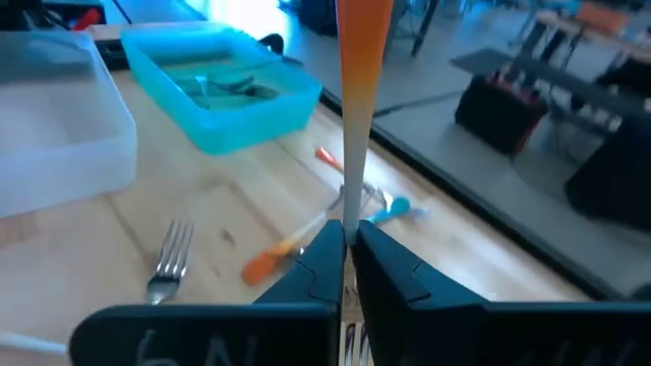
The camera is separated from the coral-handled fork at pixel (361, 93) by 78mm.
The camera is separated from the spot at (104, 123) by 410mm.
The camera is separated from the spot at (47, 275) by 259mm.
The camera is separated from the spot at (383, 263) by 75mm.
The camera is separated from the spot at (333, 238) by 90mm.
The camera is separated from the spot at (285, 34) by 3351mm.
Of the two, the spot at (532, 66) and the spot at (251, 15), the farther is the spot at (251, 15).
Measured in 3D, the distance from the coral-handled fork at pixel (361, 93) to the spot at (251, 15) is 3991mm.
